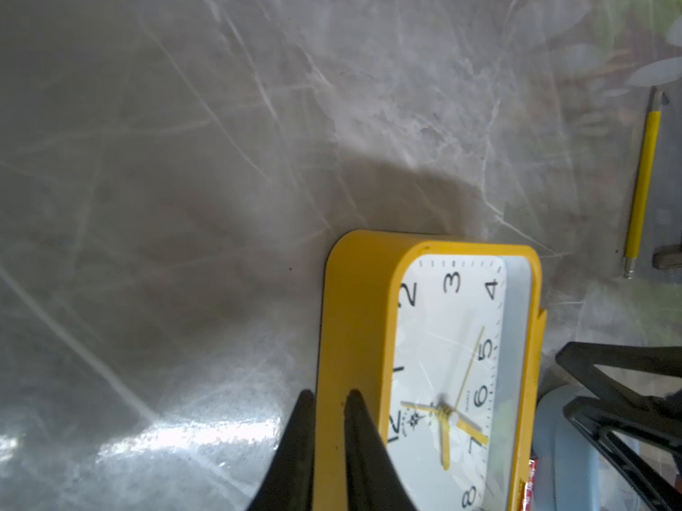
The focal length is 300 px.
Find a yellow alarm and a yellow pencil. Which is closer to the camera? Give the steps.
Yellow alarm: at (433, 317), depth: about 12.9 cm
Yellow pencil: at (654, 118), depth: about 30.2 cm
Comparison: 12.9 < 30.2
Closer to the camera: yellow alarm
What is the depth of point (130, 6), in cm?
9.3
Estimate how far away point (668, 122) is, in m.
0.342
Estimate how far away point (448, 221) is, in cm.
17.2
